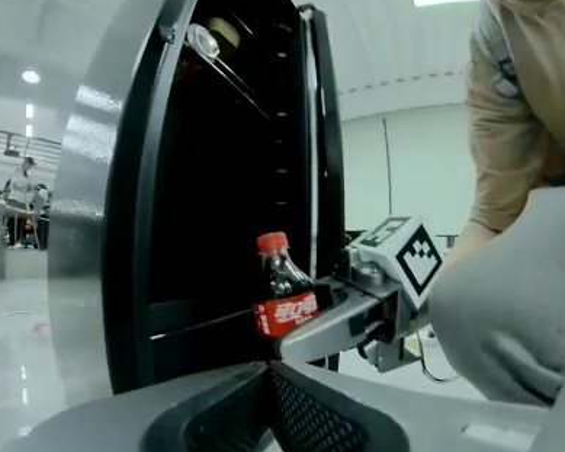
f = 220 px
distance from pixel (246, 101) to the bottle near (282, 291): 32 cm
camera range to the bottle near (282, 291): 19 cm
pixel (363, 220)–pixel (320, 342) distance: 335 cm
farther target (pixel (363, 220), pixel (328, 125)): Pixel (363, 220)
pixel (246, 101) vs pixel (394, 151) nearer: Pixel (246, 101)
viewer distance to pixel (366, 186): 332 cm
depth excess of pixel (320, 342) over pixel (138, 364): 5 cm
